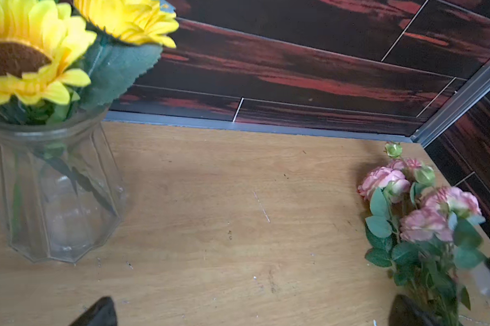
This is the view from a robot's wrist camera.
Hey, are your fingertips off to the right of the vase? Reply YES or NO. YES.
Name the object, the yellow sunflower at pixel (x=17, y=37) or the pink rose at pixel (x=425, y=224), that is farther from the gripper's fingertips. The pink rose.
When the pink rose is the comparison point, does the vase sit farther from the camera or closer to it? Closer.
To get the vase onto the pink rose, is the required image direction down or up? Down.
